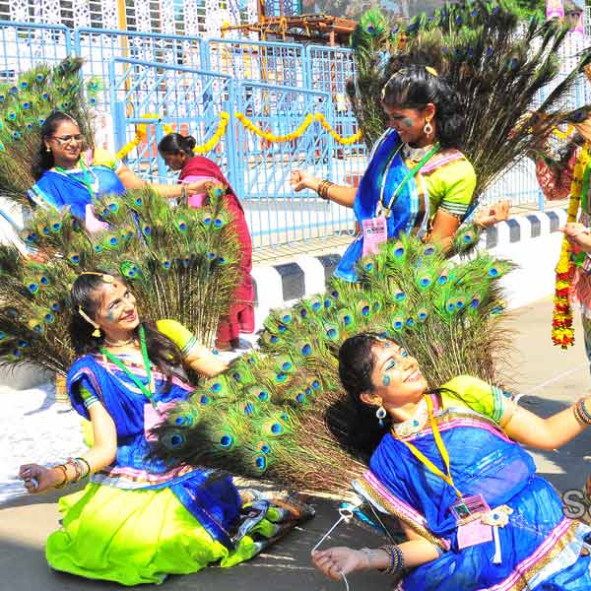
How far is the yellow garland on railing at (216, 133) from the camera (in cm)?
851.6
